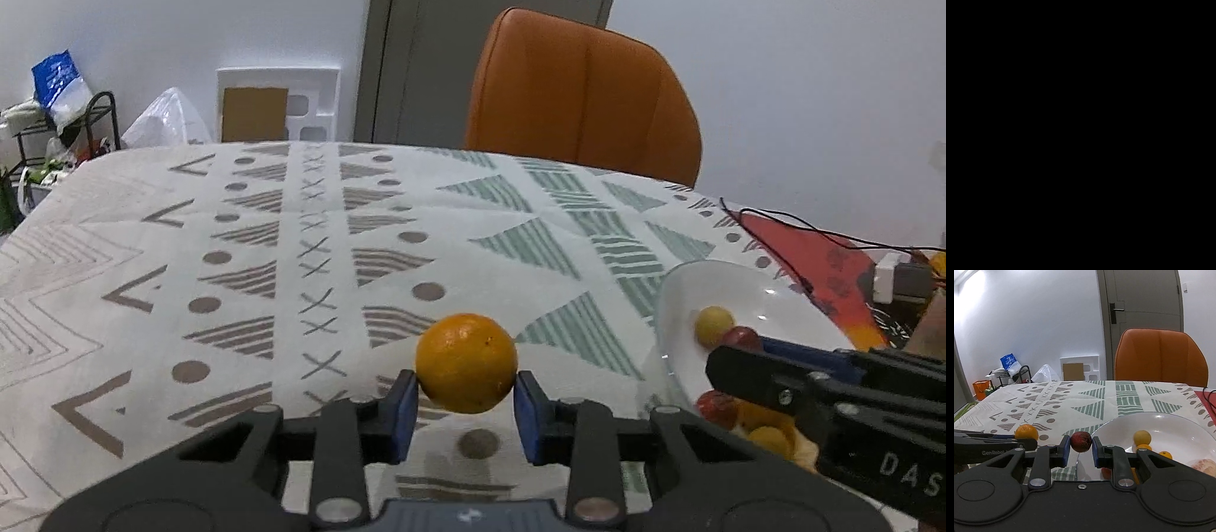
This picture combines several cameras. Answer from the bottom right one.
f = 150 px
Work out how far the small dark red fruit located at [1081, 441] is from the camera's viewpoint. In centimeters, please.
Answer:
About 12.7 cm.
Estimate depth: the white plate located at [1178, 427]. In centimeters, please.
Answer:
About 21.3 cm.
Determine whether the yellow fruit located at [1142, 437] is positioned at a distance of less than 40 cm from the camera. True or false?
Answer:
True.
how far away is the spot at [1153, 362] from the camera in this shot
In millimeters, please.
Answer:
About 642 mm.
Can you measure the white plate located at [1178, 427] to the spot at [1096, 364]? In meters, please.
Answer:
About 1.534 m.
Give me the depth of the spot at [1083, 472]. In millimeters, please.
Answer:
About 165 mm.
